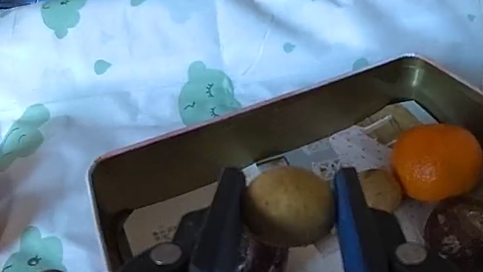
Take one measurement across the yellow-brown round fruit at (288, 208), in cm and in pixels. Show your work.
Actual size: about 2.3 cm
Endpoints: (288, 166), (288, 247)
Apparent size = 247 - 166 = 81 px
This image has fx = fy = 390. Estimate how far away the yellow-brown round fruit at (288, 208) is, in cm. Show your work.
Distance from the camera = focal length * actual size / apparent size = 390 * 2.3 / 81 = 11.1 cm
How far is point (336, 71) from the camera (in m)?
0.289
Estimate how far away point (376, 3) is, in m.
0.308
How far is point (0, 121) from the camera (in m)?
0.245
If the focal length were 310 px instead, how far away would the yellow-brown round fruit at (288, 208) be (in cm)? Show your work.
Distance from the camera = focal length * actual size / apparent size = 310 * 2.3 / 81 = 8.8 cm
